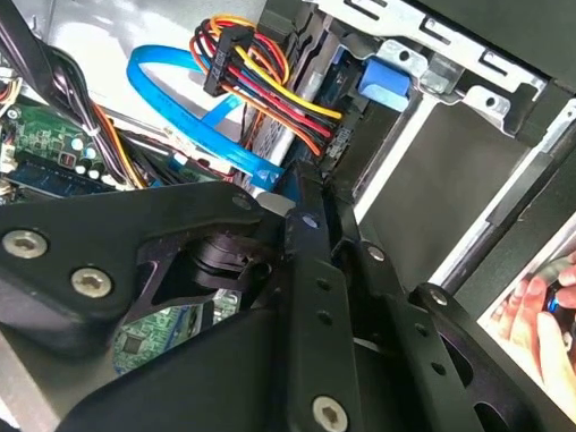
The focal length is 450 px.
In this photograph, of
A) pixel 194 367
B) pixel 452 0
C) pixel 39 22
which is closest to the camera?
pixel 194 367

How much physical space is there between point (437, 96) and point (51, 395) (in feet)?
0.467

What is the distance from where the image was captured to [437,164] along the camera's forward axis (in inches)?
9.77

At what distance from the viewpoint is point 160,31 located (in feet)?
0.936

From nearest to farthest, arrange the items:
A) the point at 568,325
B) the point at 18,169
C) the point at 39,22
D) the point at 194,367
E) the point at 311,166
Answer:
the point at 194,367 < the point at 311,166 < the point at 39,22 < the point at 18,169 < the point at 568,325

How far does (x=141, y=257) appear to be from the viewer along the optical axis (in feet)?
0.272

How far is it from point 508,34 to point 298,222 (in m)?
0.083

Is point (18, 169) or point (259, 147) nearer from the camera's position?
point (259, 147)

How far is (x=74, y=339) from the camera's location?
6.5 cm

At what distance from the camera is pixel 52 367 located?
0.212 ft

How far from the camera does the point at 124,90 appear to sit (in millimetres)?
303

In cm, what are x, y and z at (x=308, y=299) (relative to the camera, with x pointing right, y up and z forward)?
(0.4, -1.6, 8.5)

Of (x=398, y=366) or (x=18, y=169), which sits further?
(x=18, y=169)

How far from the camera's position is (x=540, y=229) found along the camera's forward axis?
165mm

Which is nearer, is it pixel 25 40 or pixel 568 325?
pixel 25 40

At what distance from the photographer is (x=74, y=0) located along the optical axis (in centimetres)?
27.3

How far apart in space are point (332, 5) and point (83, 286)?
0.102 metres

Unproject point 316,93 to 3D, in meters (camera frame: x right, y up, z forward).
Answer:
(0.010, 0.044, 0.163)

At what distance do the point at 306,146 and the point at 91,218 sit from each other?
10.1 cm

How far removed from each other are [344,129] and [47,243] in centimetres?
10.5

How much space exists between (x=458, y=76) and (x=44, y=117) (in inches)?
10.23

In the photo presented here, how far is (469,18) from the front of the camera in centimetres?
12.8

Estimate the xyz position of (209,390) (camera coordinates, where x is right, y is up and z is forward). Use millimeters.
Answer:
(-12, -26, 67)
